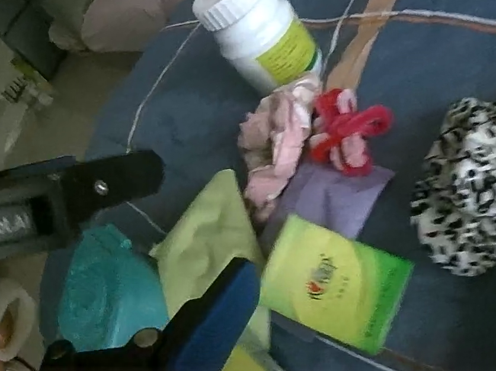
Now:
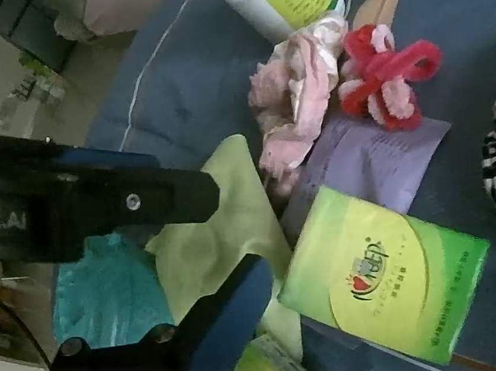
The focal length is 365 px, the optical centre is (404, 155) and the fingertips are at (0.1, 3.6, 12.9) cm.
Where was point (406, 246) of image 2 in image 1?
[349, 262]
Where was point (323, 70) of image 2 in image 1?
[298, 124]
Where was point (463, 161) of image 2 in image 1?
[403, 201]
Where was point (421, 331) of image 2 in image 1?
[357, 326]
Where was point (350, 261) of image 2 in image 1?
[308, 270]
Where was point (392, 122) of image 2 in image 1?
[347, 169]
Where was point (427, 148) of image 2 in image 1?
[374, 190]
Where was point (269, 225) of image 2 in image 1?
[250, 242]
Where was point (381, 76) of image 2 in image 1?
[342, 132]
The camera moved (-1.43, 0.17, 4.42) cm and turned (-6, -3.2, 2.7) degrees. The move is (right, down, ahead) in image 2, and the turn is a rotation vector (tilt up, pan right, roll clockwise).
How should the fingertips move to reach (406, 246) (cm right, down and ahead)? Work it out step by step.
In image 1: (349, 262)
Lens distortion: too large to triangulate
Estimated depth: about 11.7 cm
Right of the camera = (x - centre x) * depth / focal length = (406 - 404) * 11.7 / 365 = 0.1 cm
Down from the camera = (y - centre y) * depth / focal length = (246 - 155) * 11.7 / 365 = 2.9 cm
Offset = (right, down, depth) - fingertips = (0.1, 2.9, 11.7) - (0.1, 3.6, 12.9) = (0.0, -0.7, -1.2) cm
Would closing now pinch that exact spot? yes
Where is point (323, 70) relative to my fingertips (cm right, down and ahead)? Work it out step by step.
In image 1: (298, 124)
Lens distortion: too large to triangulate
Estimated depth: about 15.1 cm
Right of the camera: about -3.5 cm
Down from the camera: about -3.6 cm
Offset = (right, down, depth) - fingertips = (-3.5, -3.6, 15.1) - (0.1, 3.6, 12.9) = (-3.6, -7.2, 2.2) cm
Would closing now pinch that exact spot? no
